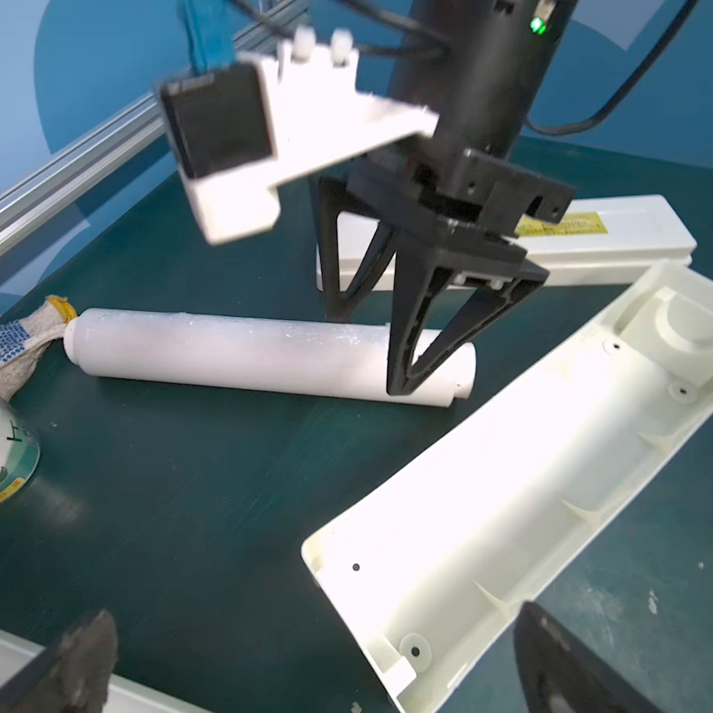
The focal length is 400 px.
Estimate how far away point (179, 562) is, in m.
0.266
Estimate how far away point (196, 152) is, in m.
0.109
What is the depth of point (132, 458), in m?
0.308
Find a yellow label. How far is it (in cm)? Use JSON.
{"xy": [19, 481], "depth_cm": 29.5}
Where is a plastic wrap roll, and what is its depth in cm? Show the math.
Location: (233, 352)
Endpoints: (65, 335), (474, 371)
Apparent size = sqrt((474 - 65)^2 + (371 - 335)^2) = 411 px
True size: about 30.8 cm
Distance = focal length * true size / apparent size = 400 * 30.8 / 411 = 30.0 cm
